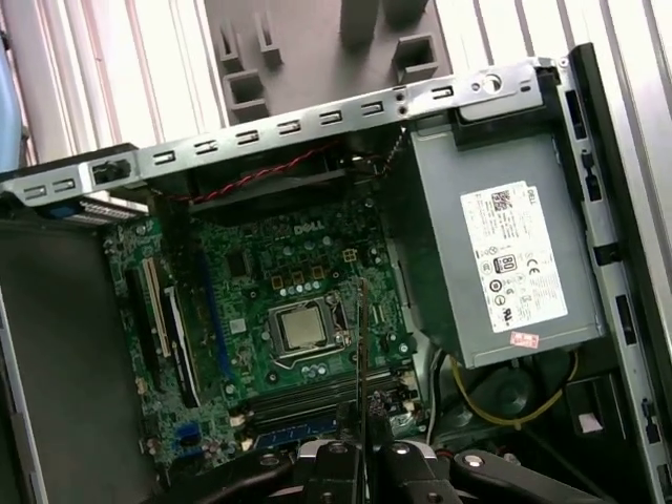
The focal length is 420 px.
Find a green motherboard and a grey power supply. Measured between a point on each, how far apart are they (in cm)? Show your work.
Green motherboard: at (259, 328), depth ≈ 36.7 cm
Grey power supply: at (494, 251), depth ≈ 22.7 cm
Offset across the image ≈ 16.6 cm
Depth offset = 36.7 - 22.7 = 14.0 cm
Distance = √(offset across the image² + depth offset²) = √(16.6² + 14.0²) = 21.7 cm
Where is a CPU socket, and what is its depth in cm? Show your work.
Pixel: (309, 330)
Opposite edges: (272, 340), (345, 322)
Size in pixels = √((345 - 272)² + (340 - 322)²) = 75 px
Physical size ≈ 6.6 cm
Distance from the camera = focal length × physical size / size in pixels = 420 × 6.6 / 75 = 37.0 cm
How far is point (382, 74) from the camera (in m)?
0.382
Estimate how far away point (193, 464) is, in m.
0.359
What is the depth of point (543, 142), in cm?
22.8
